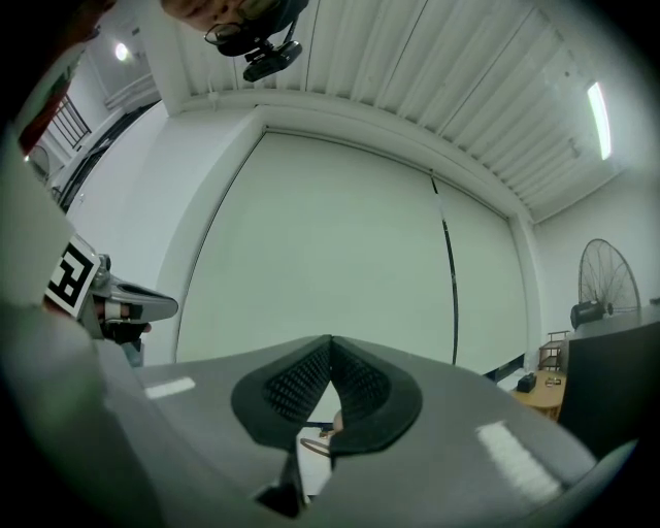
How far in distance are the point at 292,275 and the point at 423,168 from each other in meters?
1.654

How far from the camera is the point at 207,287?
2.309ft

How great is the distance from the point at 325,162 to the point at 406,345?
4.625 ft

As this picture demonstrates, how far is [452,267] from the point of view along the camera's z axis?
40.83 inches

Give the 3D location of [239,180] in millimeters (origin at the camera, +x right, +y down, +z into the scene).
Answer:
(-646, -562, 935)

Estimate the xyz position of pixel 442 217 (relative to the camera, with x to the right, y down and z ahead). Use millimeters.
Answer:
(992, -389, 1192)

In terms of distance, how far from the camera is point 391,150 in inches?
50.68

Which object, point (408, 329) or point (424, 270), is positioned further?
point (424, 270)

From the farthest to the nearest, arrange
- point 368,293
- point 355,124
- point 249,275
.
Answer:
point 355,124 → point 368,293 → point 249,275

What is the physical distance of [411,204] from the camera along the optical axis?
3.754ft

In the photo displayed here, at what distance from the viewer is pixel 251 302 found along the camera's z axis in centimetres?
72.7

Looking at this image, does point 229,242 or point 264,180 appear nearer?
point 229,242

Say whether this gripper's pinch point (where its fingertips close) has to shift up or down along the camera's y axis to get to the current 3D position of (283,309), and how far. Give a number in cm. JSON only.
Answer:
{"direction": "down", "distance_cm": 19.5}

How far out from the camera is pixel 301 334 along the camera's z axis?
0.726 meters

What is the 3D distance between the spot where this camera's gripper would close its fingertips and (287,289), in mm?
717

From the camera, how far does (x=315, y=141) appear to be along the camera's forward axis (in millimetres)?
1190

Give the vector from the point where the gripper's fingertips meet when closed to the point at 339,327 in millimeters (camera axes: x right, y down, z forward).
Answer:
(49, 293, 662)

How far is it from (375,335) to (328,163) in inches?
49.49

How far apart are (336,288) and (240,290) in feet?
1.664

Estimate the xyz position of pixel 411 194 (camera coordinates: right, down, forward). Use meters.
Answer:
(0.687, -0.567, 1.188)

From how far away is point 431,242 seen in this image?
1.060 meters

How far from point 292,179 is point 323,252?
0.580 metres

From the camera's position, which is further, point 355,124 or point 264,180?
point 355,124

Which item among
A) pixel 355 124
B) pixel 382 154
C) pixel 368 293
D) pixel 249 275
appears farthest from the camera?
pixel 382 154

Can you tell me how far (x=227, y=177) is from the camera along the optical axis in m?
0.879

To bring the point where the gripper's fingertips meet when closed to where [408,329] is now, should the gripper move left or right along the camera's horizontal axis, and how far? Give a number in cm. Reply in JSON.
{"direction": "right", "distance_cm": 46.6}

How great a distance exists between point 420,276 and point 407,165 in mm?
1138
